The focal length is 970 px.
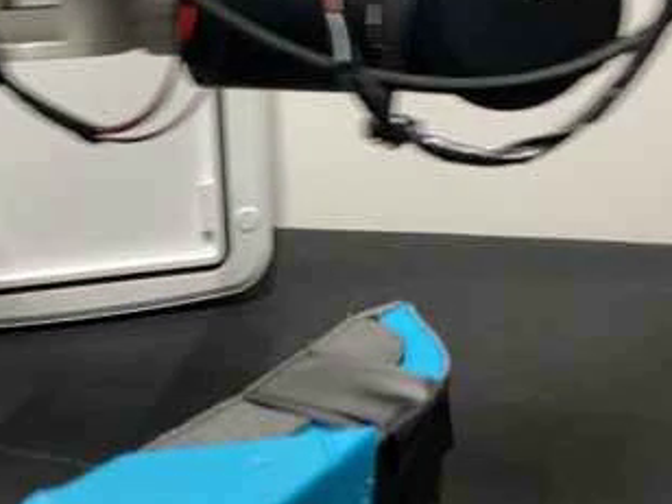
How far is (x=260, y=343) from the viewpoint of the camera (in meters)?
0.59

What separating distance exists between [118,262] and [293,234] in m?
0.19

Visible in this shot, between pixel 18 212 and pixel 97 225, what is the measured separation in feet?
0.16

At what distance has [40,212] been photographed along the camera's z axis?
1.993 ft

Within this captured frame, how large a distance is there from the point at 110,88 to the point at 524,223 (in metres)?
0.34

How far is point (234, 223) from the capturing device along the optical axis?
63.9cm

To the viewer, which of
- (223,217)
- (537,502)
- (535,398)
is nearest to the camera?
(537,502)

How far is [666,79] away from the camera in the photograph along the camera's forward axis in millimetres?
721

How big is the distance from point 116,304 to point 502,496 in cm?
29.4

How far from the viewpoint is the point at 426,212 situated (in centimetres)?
77.5

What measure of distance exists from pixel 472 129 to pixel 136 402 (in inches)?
13.97

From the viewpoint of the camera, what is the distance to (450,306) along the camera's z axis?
2.104 feet

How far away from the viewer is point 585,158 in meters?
0.75

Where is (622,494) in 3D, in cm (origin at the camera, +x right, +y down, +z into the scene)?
(12.5, 10.6, 44.7)

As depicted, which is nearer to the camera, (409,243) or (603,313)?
(603,313)

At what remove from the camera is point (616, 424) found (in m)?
0.50

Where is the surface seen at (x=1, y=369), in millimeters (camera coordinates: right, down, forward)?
(-199, 70, 568)

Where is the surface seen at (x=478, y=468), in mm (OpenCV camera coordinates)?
(66, 101, 466)

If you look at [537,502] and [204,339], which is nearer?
[537,502]

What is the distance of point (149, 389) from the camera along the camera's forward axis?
54.3 cm

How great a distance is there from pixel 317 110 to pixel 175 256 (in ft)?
0.62

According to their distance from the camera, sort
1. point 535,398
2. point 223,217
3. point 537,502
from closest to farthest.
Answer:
point 537,502 → point 535,398 → point 223,217

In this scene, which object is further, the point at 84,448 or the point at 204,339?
the point at 204,339
